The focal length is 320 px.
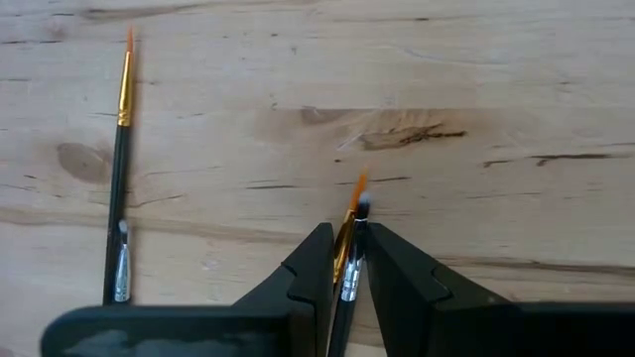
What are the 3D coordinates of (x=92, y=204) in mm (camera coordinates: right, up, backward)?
(-100, -12, -137)

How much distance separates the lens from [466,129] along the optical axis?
0.299 feet

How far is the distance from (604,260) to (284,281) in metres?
0.091

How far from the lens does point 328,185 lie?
0.350ft

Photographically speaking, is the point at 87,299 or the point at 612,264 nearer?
the point at 612,264

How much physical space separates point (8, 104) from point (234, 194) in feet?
0.359

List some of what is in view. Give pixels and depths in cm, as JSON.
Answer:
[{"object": "thin paintbrush", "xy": [345, 236], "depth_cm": 11.0}]

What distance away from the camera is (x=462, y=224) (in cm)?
9.8

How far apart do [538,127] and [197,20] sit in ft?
0.352

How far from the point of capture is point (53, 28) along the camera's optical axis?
11.9cm

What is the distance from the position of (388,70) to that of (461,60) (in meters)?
0.020

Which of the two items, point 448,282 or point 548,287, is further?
point 548,287

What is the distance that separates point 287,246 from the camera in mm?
117

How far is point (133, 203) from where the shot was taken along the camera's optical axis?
13.1 centimetres

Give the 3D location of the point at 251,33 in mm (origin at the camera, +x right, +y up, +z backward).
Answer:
(-23, 45, -100)

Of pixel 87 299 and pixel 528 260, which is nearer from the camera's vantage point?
pixel 528 260

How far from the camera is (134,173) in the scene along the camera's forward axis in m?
0.127

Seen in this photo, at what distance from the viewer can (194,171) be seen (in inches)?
4.69
